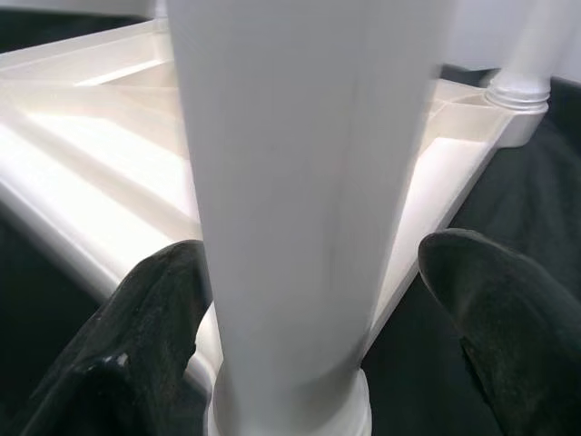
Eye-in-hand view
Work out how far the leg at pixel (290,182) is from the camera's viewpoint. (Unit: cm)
6.0 cm.

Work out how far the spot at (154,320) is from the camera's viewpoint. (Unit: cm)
6.4 cm.

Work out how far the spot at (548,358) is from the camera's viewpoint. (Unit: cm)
6.0 cm.

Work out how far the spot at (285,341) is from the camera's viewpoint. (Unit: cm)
7.9 cm.

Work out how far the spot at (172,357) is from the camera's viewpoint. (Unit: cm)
7.0 cm.

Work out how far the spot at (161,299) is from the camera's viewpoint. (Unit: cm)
6.7 cm.

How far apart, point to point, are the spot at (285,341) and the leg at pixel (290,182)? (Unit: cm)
3.7 cm.

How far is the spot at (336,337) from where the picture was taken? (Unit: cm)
8.3 cm.

